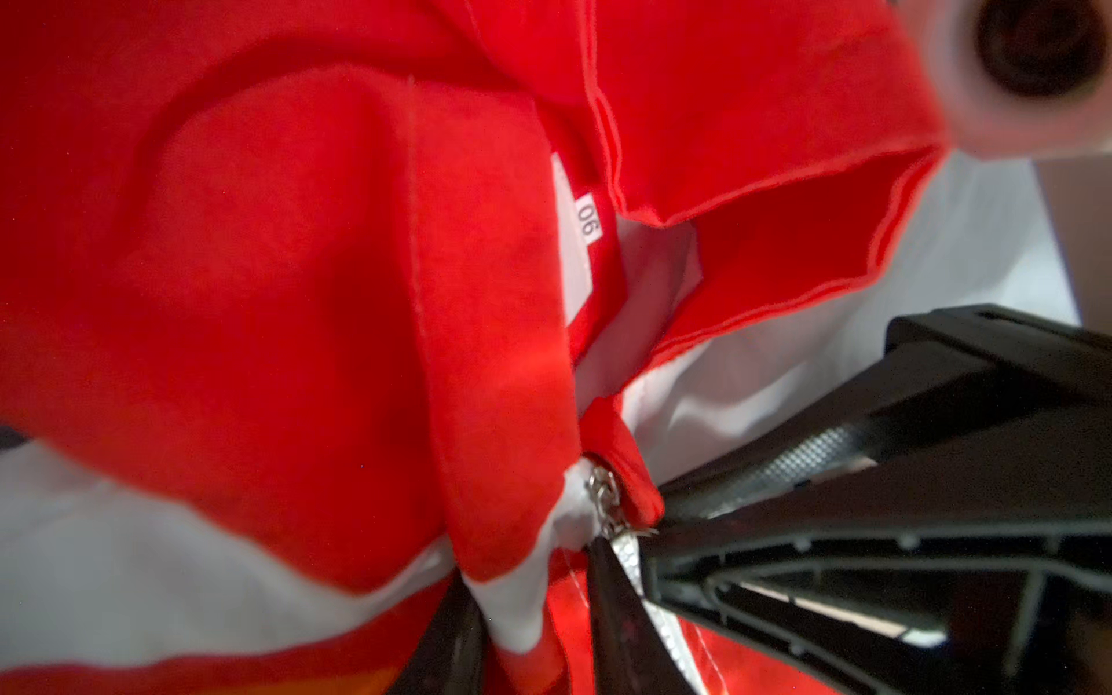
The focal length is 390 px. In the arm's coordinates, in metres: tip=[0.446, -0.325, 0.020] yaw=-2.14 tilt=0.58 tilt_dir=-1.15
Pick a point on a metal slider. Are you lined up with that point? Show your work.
Metal slider: at (604, 500)
Where the gripper would land: (547, 560)
Gap right in the image ≈ 0.011 m
Gap up in the image ≈ 0.015 m
Image right, in the arm's axes = (cos(yaw), sin(yaw)) = (cos(-2.14), sin(-2.14)) = (-0.539, -0.842)
Image up, in the arm's axes = (-sin(yaw), cos(yaw)) = (0.842, -0.539)
Move = gap right · image right + gap up · image up = 0.011 · (-0.539, -0.842) + 0.015 · (0.842, -0.539) = (0.007, -0.017) m
New position = tip + move = (0.446, -0.325) + (0.007, -0.017) = (0.453, -0.342) m
Length of the move = √(0.007² + (-0.017)²) = 0.018 m
Lined up (within 0.02 m)? 0.018 < 0.02, so yes
